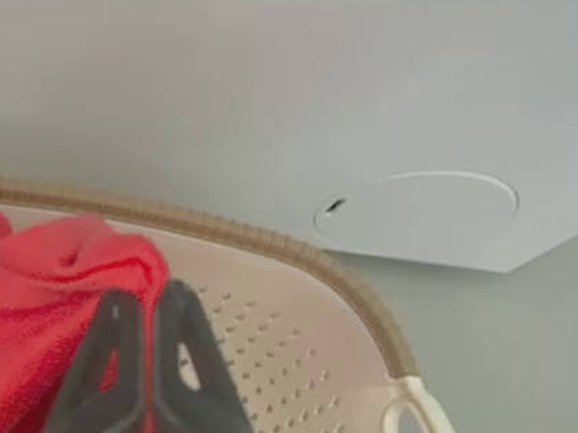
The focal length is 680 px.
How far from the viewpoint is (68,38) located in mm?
281

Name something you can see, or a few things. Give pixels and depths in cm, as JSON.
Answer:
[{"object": "basket", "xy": [249, 236], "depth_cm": 31.4}]

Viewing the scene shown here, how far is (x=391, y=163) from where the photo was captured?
0.381m

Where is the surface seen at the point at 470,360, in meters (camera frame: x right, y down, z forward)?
(0.125, 0.103, 0.509)

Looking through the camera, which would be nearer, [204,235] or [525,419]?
[204,235]

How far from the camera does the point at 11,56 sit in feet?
0.944

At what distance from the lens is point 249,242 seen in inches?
12.41

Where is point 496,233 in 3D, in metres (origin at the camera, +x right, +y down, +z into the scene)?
(0.127, 0.012, 0.460)

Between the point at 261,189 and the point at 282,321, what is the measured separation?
8.8 centimetres

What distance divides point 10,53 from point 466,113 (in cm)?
21.0

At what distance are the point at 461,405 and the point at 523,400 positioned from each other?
1.93 inches

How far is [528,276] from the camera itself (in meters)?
0.563

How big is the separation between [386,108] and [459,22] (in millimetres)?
58

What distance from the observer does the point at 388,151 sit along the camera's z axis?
1.218ft

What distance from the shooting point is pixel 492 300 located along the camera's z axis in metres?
0.541

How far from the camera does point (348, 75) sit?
31.5 centimetres

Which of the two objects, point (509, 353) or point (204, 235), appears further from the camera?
point (509, 353)

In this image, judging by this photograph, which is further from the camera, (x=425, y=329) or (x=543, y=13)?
(x=425, y=329)
